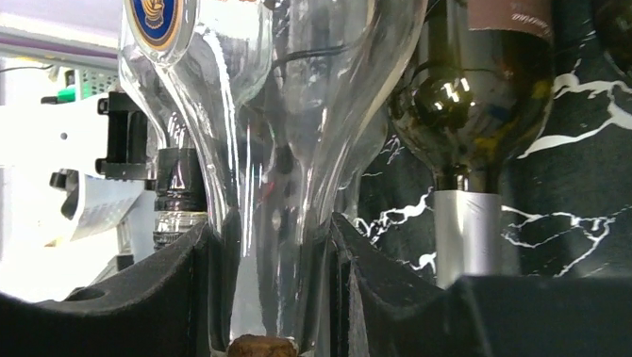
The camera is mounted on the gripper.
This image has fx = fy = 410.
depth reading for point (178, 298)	82 millimeters.
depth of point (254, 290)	106 millimeters.
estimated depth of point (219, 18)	95 millimeters.
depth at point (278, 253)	107 millimeters.
